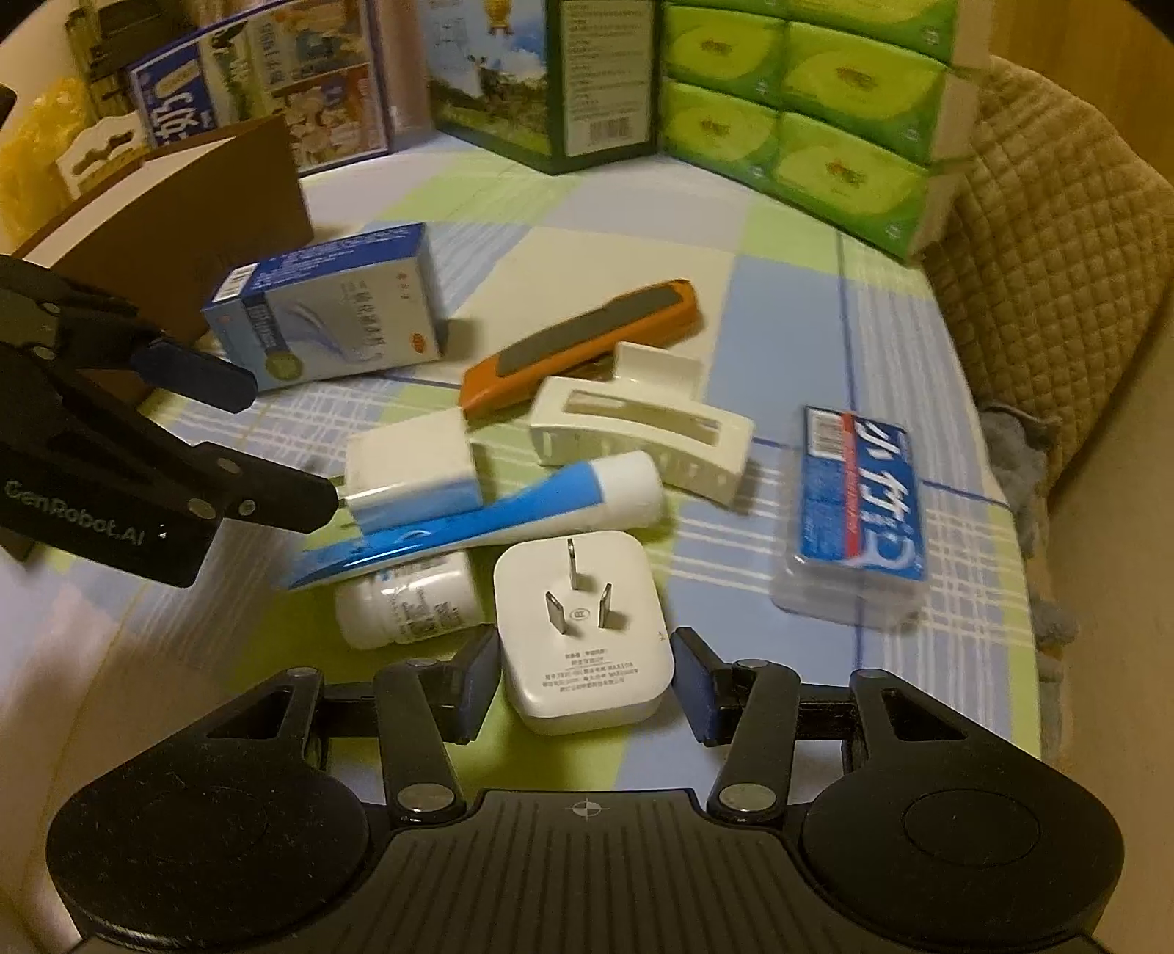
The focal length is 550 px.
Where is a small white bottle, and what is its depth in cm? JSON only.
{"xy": [408, 605], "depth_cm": 16.8}
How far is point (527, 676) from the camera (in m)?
0.13
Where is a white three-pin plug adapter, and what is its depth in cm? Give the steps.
Location: (582, 624)
Opposite edges: (568, 535), (597, 729)
Size in the image = √((597 − 568)² + (729 − 535)²) = 196 px
Physical size ≈ 5.1 cm
Depth = focal length × physical size / size in the image = 550 × 5.1 / 196 = 14.3 cm
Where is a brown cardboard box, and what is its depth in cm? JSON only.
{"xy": [183, 219], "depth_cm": 24.8}
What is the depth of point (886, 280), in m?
0.32
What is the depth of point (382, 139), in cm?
47.3
